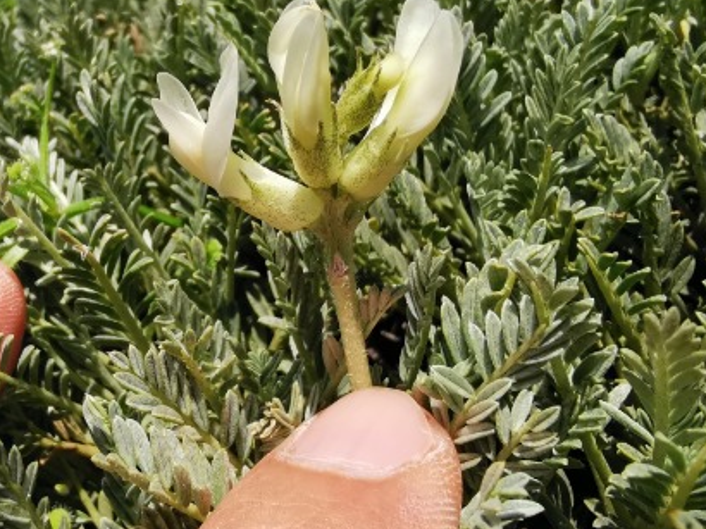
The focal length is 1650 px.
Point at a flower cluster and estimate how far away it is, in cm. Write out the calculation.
Position in the image: (319, 119)
Edge pixels: (185, 168), (460, 61)
Size in the image = √((460 − 185)² + (168 − 61)²) = 295 px
Physical size ≈ 2.2 cm
Distance from the camera = focal length × physical size ÷ size in the image = 1650 × 2.2 ÷ 295 = 12.3 cm
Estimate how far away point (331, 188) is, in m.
0.126
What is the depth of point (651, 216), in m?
0.142
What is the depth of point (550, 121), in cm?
14.5
